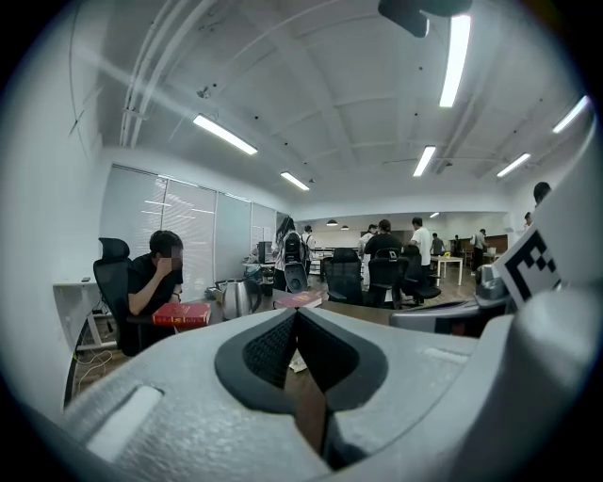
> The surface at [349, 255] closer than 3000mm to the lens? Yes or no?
yes
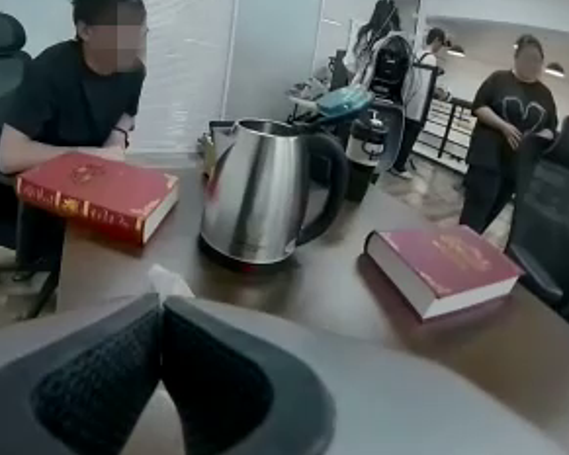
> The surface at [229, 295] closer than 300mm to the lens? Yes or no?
no
